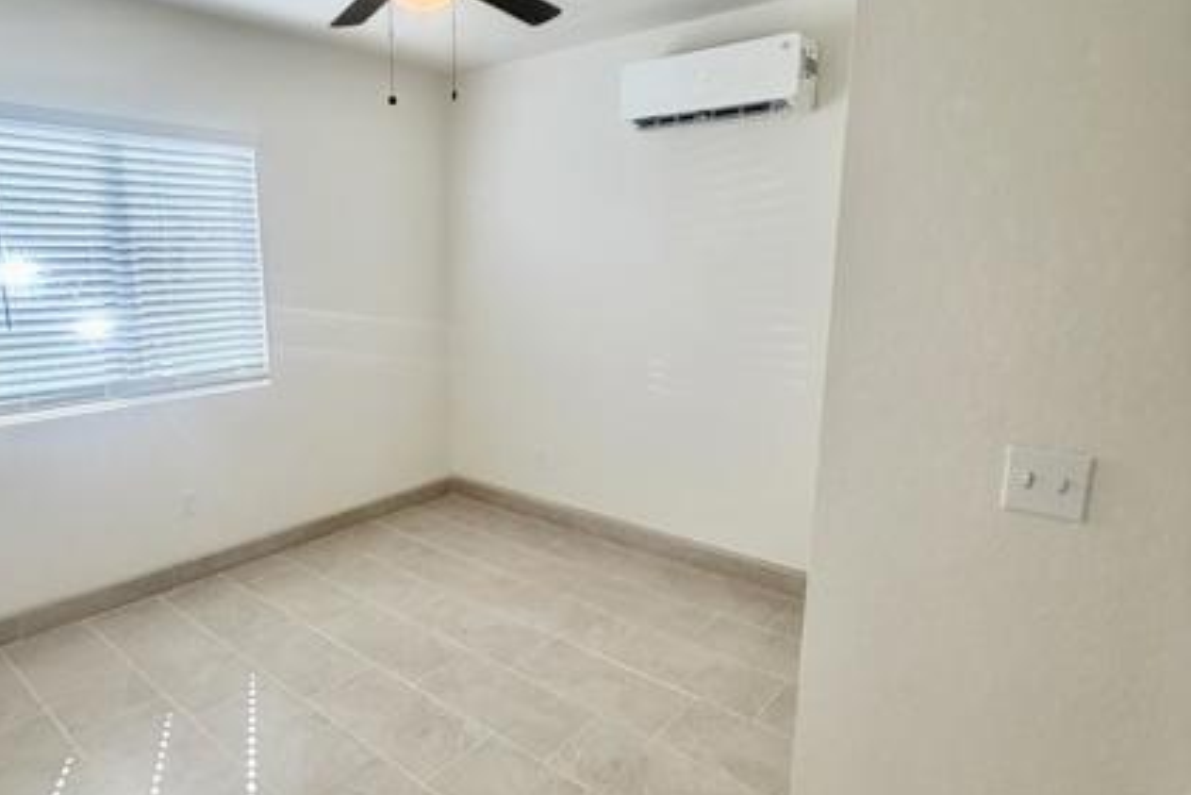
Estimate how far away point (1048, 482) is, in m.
1.23
